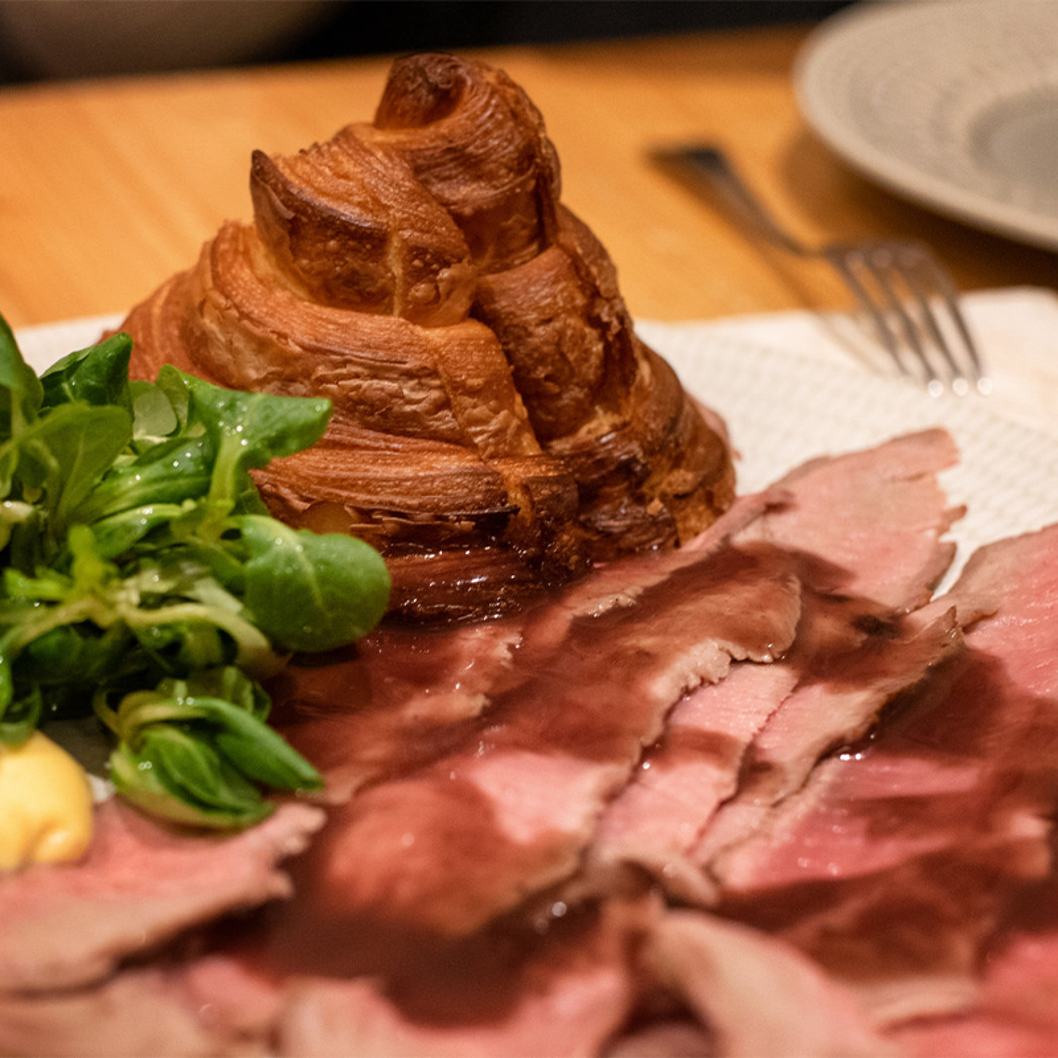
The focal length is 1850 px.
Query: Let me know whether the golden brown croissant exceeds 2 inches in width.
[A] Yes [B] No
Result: A
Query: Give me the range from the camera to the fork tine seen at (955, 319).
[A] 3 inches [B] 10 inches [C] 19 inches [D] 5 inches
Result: C
